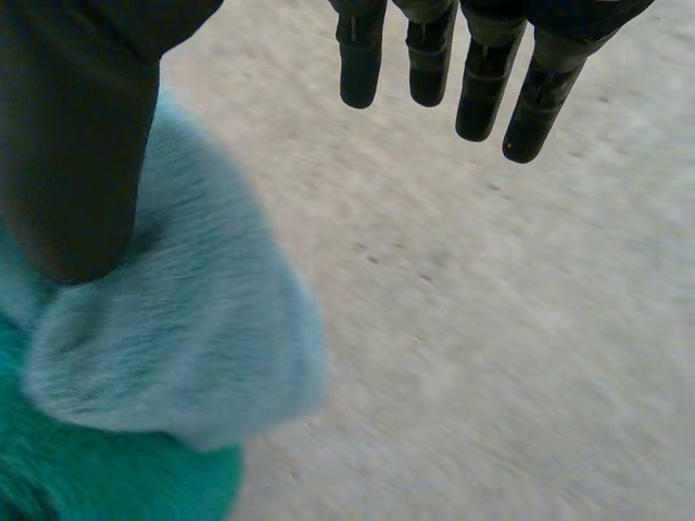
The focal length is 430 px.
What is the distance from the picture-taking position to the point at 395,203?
1.836 feet

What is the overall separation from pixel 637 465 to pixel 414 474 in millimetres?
297

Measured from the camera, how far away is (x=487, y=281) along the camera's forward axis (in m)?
0.560

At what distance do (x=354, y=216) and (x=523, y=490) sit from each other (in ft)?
1.450

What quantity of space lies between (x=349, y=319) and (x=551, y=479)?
35.2 cm

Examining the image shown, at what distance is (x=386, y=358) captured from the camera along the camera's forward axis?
22.93 inches

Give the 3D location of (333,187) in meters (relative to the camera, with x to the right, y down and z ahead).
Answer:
(-0.013, -0.092, 0.565)

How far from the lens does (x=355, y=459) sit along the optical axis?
1.972 ft

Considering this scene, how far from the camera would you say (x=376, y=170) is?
0.558 metres

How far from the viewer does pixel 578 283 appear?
1.804 ft

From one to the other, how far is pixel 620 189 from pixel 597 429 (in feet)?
1.042

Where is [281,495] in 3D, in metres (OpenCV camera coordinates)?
(-0.090, 0.347, 0.617)

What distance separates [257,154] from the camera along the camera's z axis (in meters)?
0.569

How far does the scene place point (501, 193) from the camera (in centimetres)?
54.7
